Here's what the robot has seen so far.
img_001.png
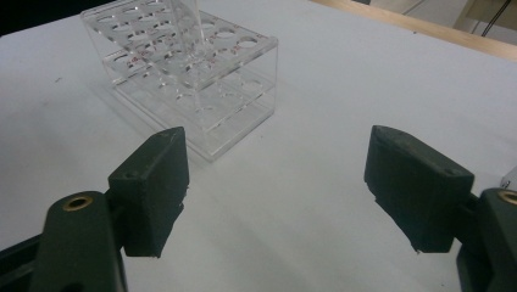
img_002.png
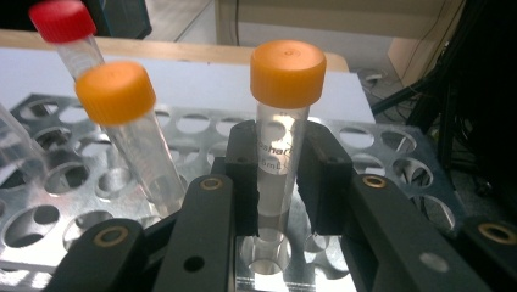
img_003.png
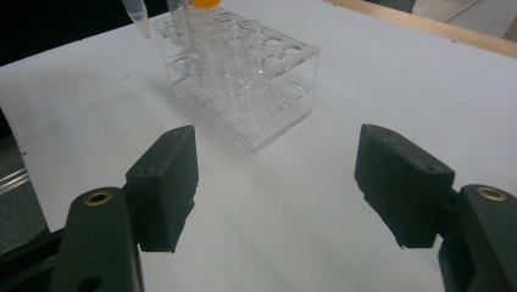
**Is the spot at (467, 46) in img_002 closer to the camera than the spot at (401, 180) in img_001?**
no

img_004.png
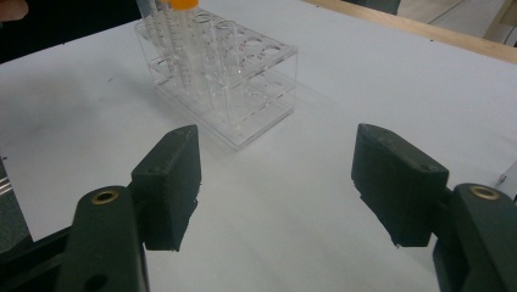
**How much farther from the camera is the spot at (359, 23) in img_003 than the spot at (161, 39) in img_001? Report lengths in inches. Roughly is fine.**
8 in

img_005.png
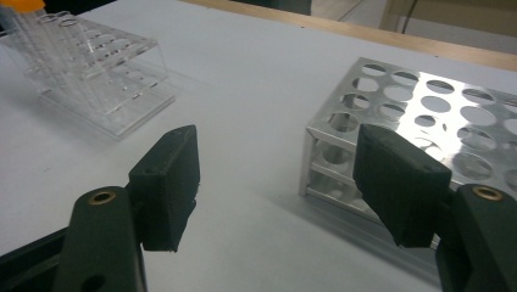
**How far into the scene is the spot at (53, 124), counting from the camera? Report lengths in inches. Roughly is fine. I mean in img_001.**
9 in

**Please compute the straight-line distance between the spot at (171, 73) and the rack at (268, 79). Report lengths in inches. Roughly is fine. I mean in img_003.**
7 in

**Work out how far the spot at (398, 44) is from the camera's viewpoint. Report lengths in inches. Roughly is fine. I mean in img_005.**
17 in

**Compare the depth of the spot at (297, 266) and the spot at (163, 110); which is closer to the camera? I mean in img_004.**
the spot at (297, 266)

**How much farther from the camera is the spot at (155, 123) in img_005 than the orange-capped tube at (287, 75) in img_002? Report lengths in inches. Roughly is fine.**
8 in

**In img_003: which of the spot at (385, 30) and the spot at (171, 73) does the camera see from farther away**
the spot at (385, 30)

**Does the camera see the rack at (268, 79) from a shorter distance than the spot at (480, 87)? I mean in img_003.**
yes

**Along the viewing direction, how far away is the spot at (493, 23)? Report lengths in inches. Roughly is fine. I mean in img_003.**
73 in

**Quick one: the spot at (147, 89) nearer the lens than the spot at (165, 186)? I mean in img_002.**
yes

